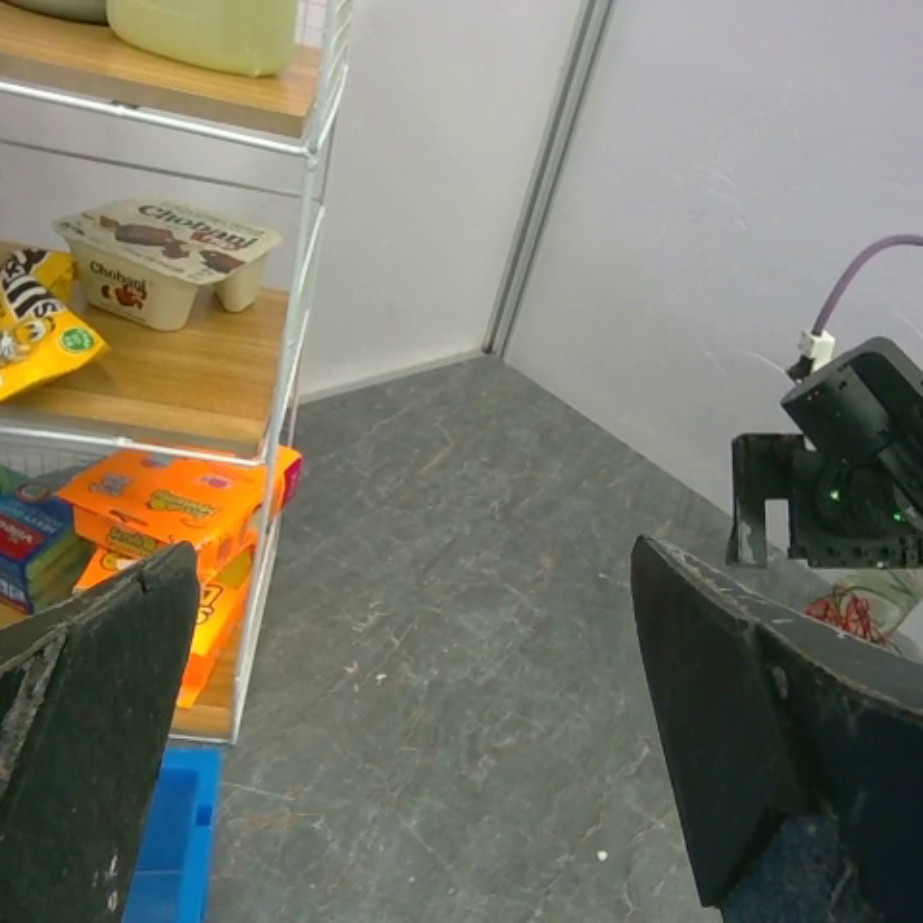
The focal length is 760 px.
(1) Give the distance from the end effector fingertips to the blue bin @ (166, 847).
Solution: The fingertips are 14.6 in from the blue bin @ (166, 847).
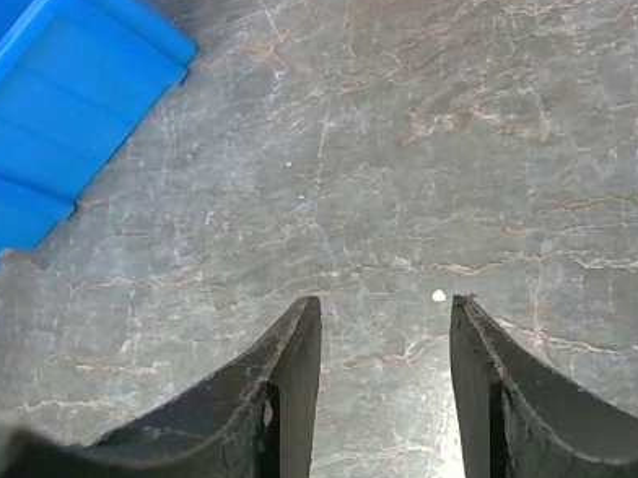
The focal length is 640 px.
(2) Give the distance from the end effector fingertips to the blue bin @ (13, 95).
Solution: The fingertips are 14.2 in from the blue bin @ (13, 95).
